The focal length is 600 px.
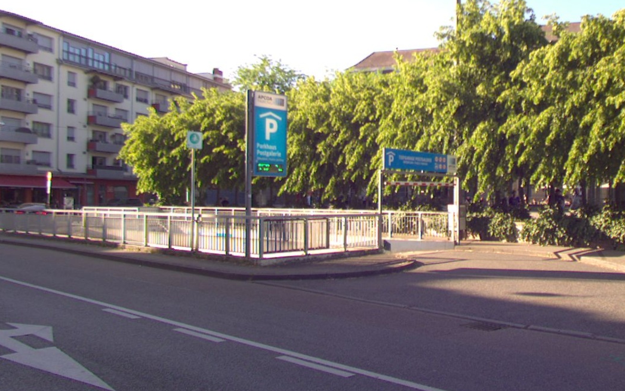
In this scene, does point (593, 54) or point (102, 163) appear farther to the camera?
point (102, 163)

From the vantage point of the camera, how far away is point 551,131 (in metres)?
16.3

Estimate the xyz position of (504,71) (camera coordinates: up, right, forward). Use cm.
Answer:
(396, 629, 1881)

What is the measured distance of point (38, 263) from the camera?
16.2 meters

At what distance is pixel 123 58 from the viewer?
7293 centimetres

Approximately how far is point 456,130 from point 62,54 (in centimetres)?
5581

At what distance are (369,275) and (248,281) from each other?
2.45 m

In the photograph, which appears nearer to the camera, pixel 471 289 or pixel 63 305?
pixel 63 305

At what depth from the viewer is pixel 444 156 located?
18.3m

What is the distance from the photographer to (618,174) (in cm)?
1506

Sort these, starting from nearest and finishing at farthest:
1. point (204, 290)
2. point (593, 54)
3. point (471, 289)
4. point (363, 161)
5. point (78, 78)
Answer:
point (471, 289) → point (204, 290) → point (593, 54) → point (363, 161) → point (78, 78)

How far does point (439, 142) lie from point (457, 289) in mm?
10879

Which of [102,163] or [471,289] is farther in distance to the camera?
[102,163]

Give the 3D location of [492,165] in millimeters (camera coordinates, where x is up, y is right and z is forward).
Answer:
(961, 5982, 19059)

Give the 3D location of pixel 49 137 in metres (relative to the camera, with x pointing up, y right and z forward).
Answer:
(5.74, -25.98, 64.45)

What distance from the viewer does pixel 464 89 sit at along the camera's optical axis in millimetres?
19659

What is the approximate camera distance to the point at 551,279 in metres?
11.2

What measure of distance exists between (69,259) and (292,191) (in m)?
13.9

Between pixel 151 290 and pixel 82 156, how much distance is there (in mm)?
61155

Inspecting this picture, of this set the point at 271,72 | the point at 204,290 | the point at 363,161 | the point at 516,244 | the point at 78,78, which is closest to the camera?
the point at 204,290

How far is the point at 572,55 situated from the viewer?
50.8ft

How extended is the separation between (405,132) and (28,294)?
1606 cm

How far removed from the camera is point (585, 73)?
15617mm
